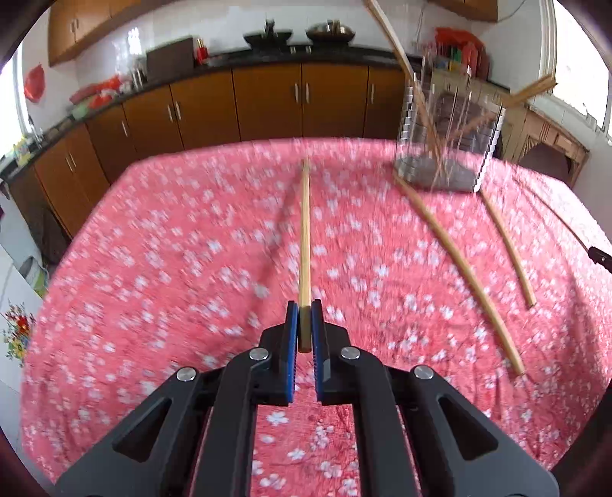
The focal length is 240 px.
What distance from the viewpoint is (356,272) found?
7.03 inches

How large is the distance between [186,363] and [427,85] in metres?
0.35

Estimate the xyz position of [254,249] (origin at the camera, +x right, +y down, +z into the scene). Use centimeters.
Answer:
(-4.3, 0.1, 19.5)

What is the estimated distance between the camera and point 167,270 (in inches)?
7.01

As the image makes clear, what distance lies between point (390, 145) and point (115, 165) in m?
1.78

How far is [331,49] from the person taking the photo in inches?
42.33

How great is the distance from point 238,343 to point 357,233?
13.5cm

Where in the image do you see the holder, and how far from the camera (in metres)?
(446, 126), 0.214 metres

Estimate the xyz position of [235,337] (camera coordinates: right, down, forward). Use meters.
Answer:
(-0.046, 0.058, 0.142)

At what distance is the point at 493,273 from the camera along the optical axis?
172 mm

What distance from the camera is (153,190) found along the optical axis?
26.4 centimetres

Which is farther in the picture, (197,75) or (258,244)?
(197,75)

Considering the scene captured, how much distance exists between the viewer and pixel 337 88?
107.5 centimetres

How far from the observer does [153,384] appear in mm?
113

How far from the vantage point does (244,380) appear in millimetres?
64

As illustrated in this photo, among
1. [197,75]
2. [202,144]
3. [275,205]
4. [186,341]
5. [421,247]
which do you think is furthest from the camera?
[202,144]

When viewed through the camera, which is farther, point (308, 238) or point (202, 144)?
point (202, 144)

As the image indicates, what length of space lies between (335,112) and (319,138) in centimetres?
19.1
